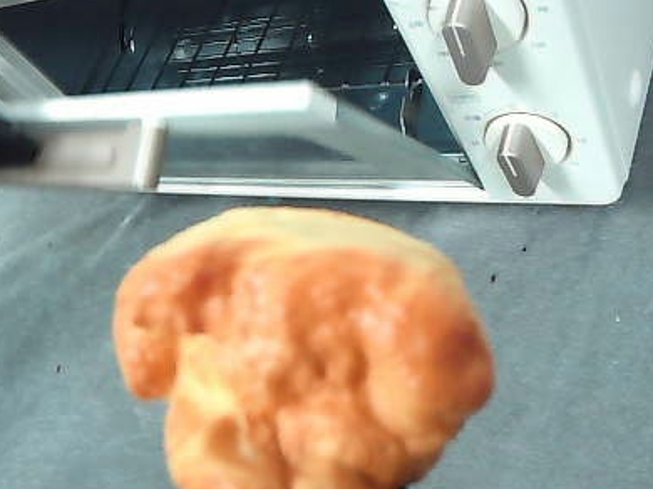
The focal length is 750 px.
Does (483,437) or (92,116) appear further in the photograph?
(483,437)

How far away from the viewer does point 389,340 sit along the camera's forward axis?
0.271 ft

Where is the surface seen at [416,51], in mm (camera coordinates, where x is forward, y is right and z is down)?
(306, 35, -77)

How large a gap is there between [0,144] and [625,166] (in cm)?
27.4

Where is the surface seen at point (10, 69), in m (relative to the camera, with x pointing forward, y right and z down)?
(0.458, -0.191, -0.106)

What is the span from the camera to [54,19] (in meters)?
0.481

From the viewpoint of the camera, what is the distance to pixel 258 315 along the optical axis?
3.29 inches

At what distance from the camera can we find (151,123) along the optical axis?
314 millimetres

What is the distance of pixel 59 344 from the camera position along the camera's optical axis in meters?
0.527

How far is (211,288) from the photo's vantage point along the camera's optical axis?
0.088 metres

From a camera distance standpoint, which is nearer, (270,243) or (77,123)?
(270,243)

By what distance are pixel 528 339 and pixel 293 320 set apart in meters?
0.310

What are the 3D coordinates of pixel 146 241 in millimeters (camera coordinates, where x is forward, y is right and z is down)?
(541, -130, -2)

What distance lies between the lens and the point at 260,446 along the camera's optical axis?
3.23 inches

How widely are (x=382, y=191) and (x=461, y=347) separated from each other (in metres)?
0.346

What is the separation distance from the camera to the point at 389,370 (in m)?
0.082

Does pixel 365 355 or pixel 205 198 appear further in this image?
pixel 205 198

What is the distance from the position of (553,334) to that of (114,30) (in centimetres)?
35.7

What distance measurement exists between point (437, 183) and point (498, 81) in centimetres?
10.0

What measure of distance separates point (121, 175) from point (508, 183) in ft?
0.594

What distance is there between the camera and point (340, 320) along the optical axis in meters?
0.084

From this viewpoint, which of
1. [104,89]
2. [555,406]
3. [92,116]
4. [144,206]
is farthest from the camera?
[144,206]

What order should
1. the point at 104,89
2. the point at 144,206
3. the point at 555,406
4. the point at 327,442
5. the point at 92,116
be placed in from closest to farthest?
the point at 327,442 → the point at 92,116 → the point at 555,406 → the point at 104,89 → the point at 144,206
